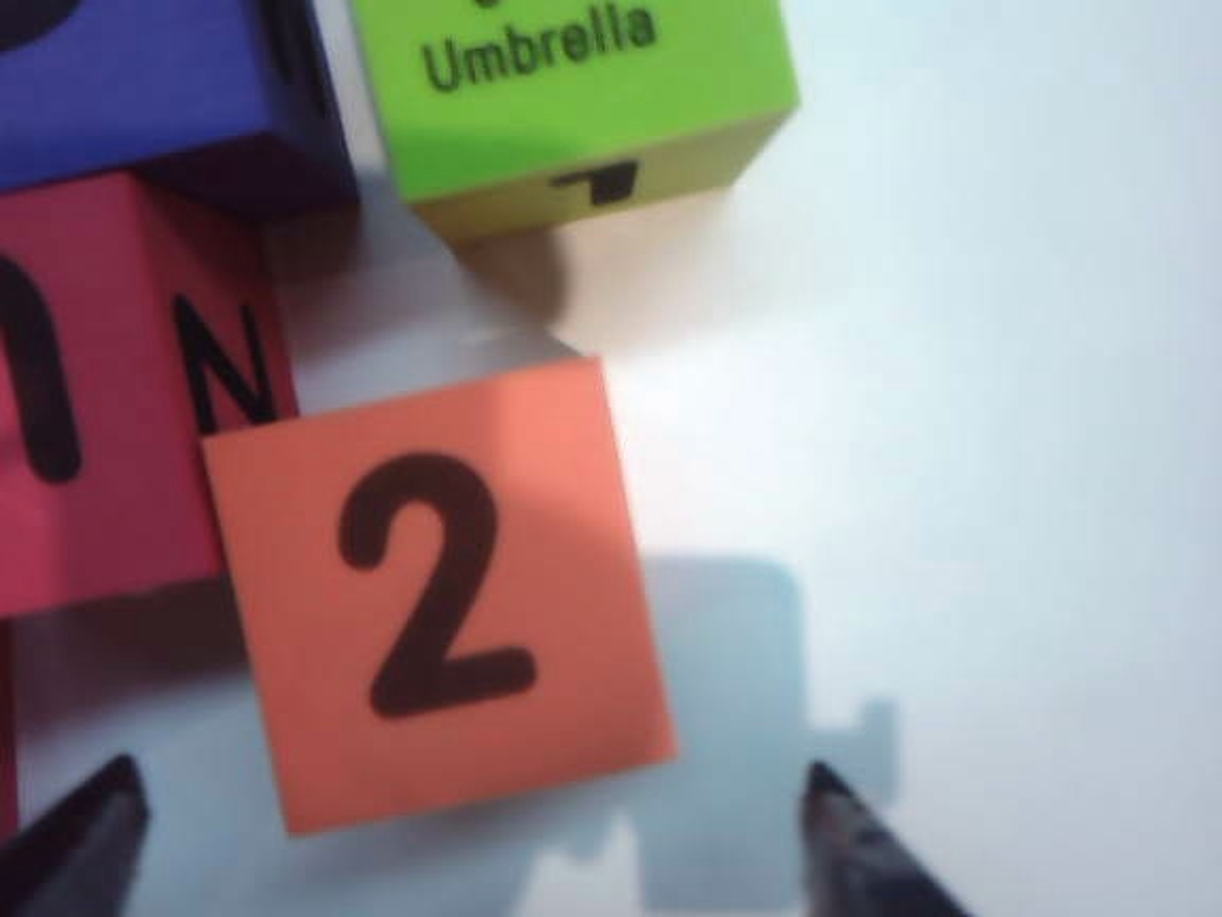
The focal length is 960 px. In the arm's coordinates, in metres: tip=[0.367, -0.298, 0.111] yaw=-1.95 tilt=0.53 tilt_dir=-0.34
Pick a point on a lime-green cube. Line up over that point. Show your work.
Lime-green cube: pixel (565, 58)
Where the gripper would land: (488, 726)
Offset right in the image ≈ 0.007 m
Offset up in the image ≈ 0.082 m
Image right, in the arm's axes = (cos(yaw), sin(yaw)) = (cos(-1.95), sin(-1.95)) = (-0.370, -0.929)
Image up, in the arm's axes = (-sin(yaw), cos(yaw)) = (0.929, -0.370)
Move = offset right · image right + offset up · image up = 0.007 · (-0.370, -0.929) + 0.082 · (0.929, -0.370) = (0.074, -0.037) m
Target = tip + move = (0.367, -0.298) + (0.074, -0.037) = (0.441, -0.335) m
Distance to move = √(0.074² + (-0.037)²) = 0.083 m
Lined up to begin with (within 0.02 m)? 0.083 ≥ 0.02, so no
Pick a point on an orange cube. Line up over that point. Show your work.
Orange cube: pixel (440, 595)
Where the gripper would land: (488, 726)
Offset right in the image ≈ -0.006 m
Offset up in the image ≈ 0.016 m
Image right, in the arm's axes = (cos(yaw), sin(yaw)) = (cos(-1.95), sin(-1.95)) = (-0.370, -0.929)
Image up, in the arm's axes = (-sin(yaw), cos(yaw)) = (0.929, -0.370)
Move = offset right · image right + offset up · image up = -0.006 · (-0.370, -0.929) + 0.016 · (0.929, -0.370) = (0.017, 0.000) m
Target = tip + move = (0.367, -0.298) + (0.017, 0.000) = (0.384, -0.298) m
Distance to move = √(0.017² + 0.000²) = 0.017 m
Lined up to begin with (within 0.02 m)? 0.017 < 0.02, so yes
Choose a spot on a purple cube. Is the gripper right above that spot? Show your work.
Purple cube: pixel (66, 37)
Where the gripper would land: (488, 726)
Offset right in the image ≈ -0.052 m
Offset up in the image ≈ 0.082 m
Image right, in the arm's axes = (cos(yaw), sin(yaw)) = (cos(-1.95), sin(-1.95)) = (-0.370, -0.929)
Image up, in the arm's axes = (-sin(yaw), cos(yaw)) = (0.929, -0.370)
Move = offset right · image right + offset up · image up = -0.052 · (-0.370, -0.929) + 0.082 · (0.929, -0.370) = (0.095, 0.018) m
Target = tip + move = (0.367, -0.298) + (0.095, 0.018) = (0.462, -0.280) m
Distance to move = √(0.095² + 0.018²) = 0.097 m
Lined up (within 0.02 m)? 0.097 ≥ 0.02, so no
